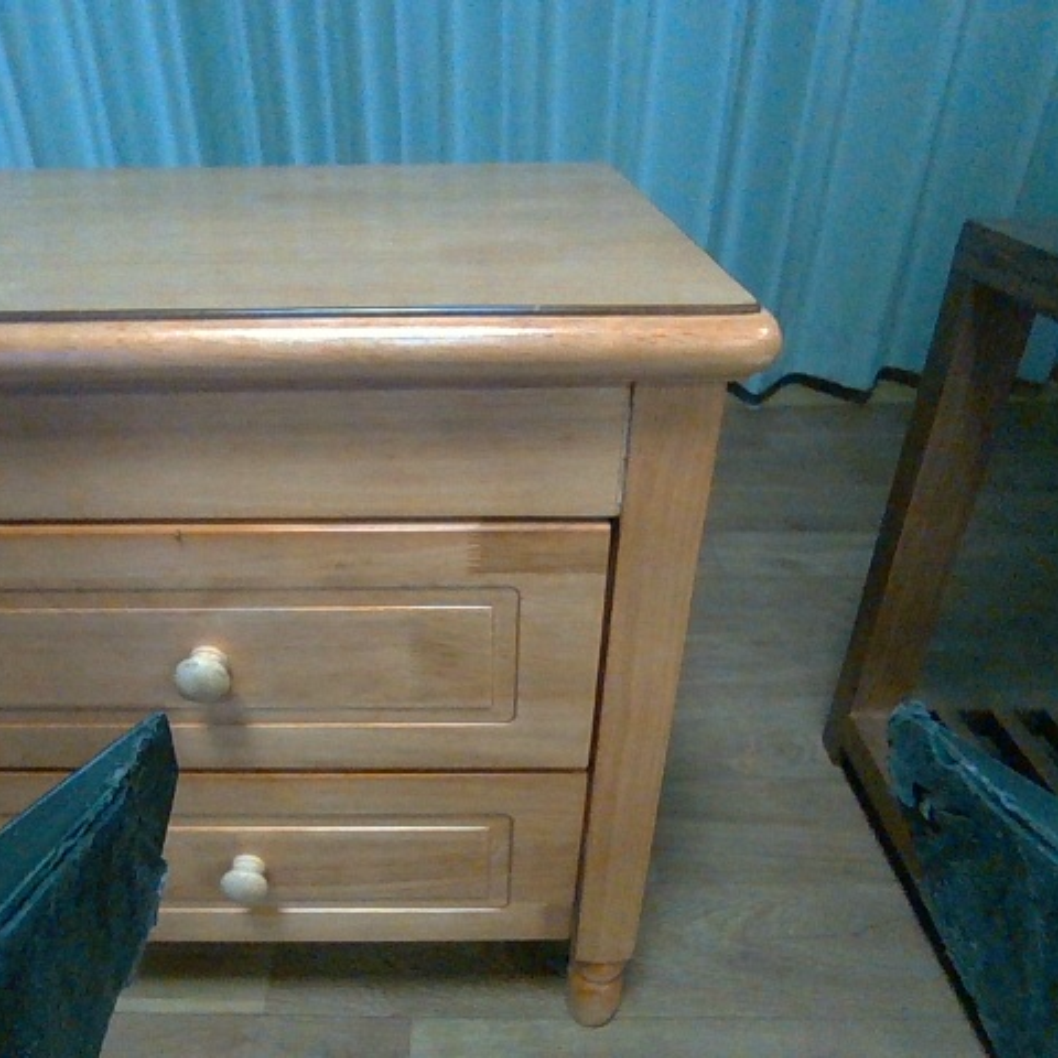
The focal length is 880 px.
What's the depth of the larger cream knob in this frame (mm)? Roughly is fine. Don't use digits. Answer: Three hundred ninety-eight millimetres.
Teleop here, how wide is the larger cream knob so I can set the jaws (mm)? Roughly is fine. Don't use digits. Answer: Twenty-four millimetres.
